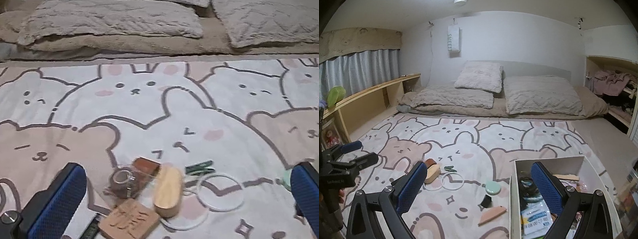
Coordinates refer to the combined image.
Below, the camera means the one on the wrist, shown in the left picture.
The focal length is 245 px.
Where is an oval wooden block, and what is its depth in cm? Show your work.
Position in the image: (169, 192)
Edge pixels: (153, 189), (183, 193)
Apparent span = √((183 - 153)² + (193 - 189)²) = 30 px
True span ≈ 4.6 cm
Depth = focal length × true span / apparent span = 245 × 4.6 / 30 = 37.6 cm
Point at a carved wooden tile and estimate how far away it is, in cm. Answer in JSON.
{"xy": [129, 224], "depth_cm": 30.8}
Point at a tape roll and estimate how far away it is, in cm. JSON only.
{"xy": [123, 182], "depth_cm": 35.2}
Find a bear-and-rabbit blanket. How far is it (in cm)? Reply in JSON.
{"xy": [149, 108], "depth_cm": 57.0}
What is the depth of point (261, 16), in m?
0.892
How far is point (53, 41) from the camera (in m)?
0.723
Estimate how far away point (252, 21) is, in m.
0.886
